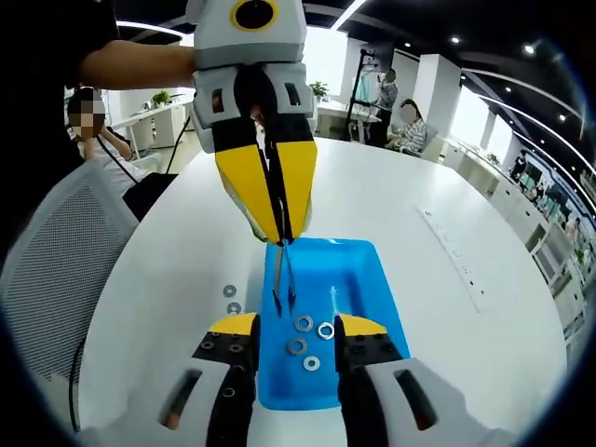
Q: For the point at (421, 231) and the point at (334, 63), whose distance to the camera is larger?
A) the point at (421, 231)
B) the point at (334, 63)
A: B
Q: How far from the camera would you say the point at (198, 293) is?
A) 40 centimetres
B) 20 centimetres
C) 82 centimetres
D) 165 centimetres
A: B
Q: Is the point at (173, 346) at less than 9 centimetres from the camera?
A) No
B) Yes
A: A
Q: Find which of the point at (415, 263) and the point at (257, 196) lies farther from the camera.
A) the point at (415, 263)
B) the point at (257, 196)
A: A
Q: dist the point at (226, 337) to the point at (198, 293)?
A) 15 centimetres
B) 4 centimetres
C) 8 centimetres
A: A
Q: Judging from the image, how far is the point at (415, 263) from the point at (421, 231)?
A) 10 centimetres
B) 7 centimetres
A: A
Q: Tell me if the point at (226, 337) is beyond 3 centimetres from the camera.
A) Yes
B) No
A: A
